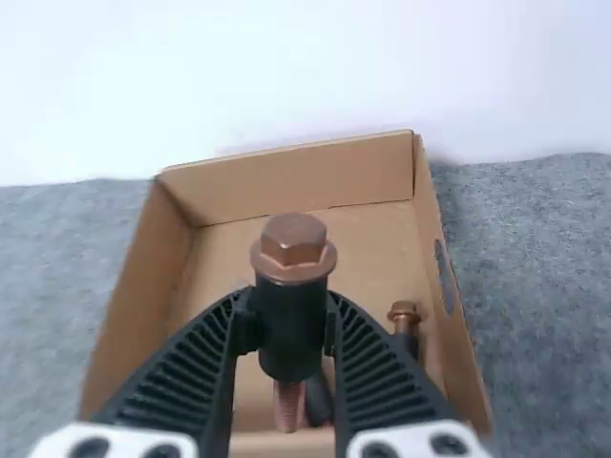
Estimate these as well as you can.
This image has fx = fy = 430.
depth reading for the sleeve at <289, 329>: 11.5 centimeters
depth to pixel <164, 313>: 30.2 centimeters
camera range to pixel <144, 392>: 8.6 centimeters
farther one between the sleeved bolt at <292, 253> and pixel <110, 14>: Pixel <110, 14>
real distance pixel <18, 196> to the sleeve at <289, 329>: 46.2 centimeters
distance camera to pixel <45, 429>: 28.6 centimeters
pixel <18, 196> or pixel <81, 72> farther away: Pixel <18, 196>
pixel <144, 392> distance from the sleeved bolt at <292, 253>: 4.3 centimeters
